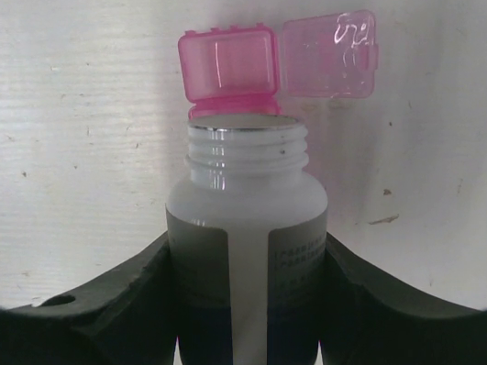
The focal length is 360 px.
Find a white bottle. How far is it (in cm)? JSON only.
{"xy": [248, 213], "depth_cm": 9.1}
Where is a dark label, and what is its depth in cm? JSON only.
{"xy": [199, 248], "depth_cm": 9.5}
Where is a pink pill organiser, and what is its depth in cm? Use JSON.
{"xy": [224, 86], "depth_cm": 14.5}
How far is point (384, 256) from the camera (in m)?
0.20
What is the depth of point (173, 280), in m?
0.11
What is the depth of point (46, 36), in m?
0.16
